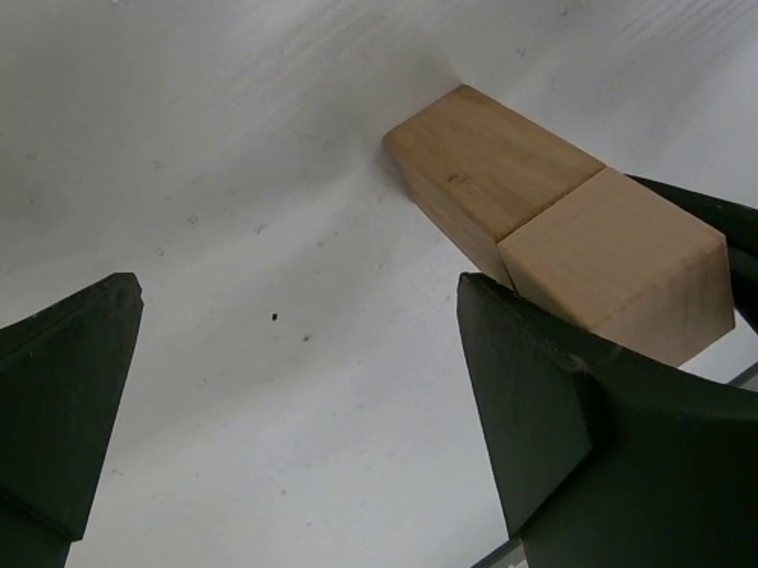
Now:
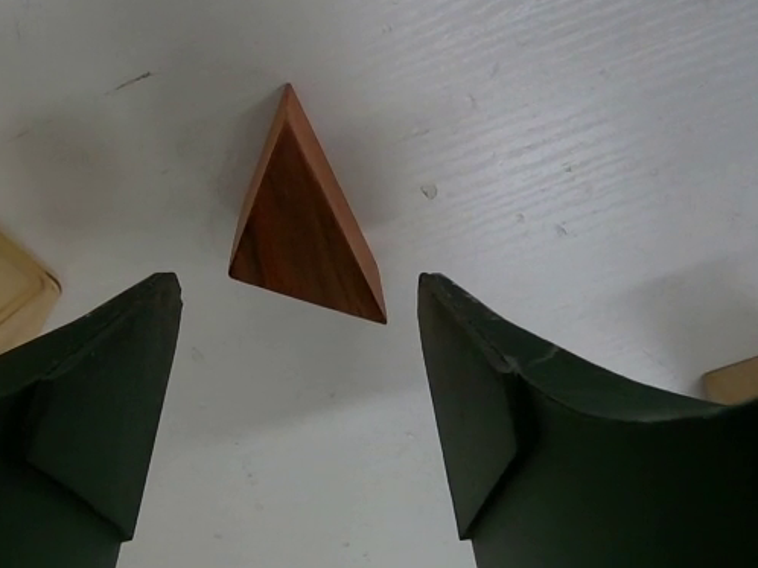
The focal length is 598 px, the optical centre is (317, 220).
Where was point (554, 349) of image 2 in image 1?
on the gripper
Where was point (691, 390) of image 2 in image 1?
[378, 162]
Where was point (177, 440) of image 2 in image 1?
out of view
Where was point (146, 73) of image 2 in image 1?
out of view
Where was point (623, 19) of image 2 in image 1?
out of view
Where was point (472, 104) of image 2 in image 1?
out of view
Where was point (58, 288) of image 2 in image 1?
out of view
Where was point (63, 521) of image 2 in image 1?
on the gripper
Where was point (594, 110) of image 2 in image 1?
out of view
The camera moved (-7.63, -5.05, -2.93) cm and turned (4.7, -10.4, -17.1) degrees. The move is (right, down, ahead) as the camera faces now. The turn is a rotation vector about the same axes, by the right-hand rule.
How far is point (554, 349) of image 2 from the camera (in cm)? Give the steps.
In image 1: it moves with the camera, so can't triangulate
Depth ≈ 9.4 cm
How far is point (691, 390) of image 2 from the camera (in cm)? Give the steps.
In image 1: (378, 162)
Lens distortion: small
With the camera's turn undone = (378, 162) rotated by (-4.7, 10.4, 17.1) degrees = (497, 247)
Disparity in x = 497 - 691 = -194 px
Pixels from centre = 497 - 317 = 180 px
Depth = (focal length * move right - pixels from centre * move ahead) / disparity = (598 * (-7.63) - 180 * (-2.93)) / (-194) = (-4562.74 - (-527.4)) / (-194) = -4035.34 / (-194) = 20.8 cm
